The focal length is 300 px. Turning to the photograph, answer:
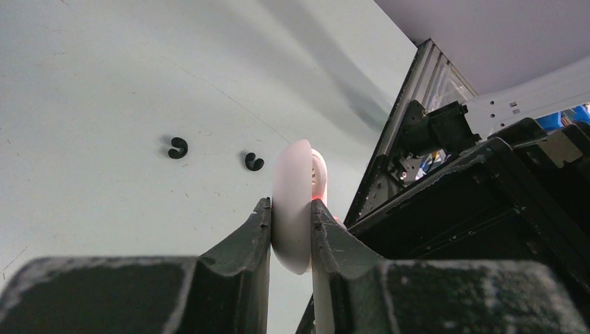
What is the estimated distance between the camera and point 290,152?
0.146m

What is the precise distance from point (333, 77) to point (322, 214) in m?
0.466

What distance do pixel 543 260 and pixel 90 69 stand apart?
435mm

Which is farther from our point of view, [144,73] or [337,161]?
[337,161]

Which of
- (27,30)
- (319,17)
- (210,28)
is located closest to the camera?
(27,30)

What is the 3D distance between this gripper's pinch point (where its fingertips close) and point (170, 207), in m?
0.257

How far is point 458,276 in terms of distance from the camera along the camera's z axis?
1.32 inches

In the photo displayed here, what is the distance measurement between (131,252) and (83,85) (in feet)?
0.650

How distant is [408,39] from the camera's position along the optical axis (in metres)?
0.695

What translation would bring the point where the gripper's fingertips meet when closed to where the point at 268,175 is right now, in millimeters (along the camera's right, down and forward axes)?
(-39, -8, 282)

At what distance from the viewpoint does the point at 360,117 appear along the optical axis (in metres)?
0.553

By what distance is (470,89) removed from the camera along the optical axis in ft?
2.535

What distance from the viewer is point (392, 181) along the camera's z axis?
0.543 m

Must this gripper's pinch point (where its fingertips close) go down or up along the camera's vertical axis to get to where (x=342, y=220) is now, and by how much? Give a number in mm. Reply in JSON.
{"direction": "down", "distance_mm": 66}

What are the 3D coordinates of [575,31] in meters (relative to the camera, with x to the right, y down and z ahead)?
(0.547, -0.268, 0.586)

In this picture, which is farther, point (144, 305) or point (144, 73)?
point (144, 73)

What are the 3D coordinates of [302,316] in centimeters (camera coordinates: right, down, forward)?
(0.7, 20.3, 40.5)

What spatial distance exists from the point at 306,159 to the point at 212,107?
306 mm

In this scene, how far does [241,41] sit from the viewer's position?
0.463 meters

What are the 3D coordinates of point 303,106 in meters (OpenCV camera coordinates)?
(0.011, -0.100, 0.493)

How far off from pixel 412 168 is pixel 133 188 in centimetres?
46.7

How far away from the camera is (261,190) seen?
1.381 feet

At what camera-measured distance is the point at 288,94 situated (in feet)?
1.583

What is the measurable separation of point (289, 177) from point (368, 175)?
0.415 metres

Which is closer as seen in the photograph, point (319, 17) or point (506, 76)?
point (319, 17)

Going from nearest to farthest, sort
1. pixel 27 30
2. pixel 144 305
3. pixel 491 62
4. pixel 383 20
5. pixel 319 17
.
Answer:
pixel 144 305 → pixel 27 30 → pixel 319 17 → pixel 383 20 → pixel 491 62

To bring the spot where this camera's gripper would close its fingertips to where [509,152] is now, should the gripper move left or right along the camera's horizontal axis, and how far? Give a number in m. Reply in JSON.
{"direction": "right", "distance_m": 0.072}
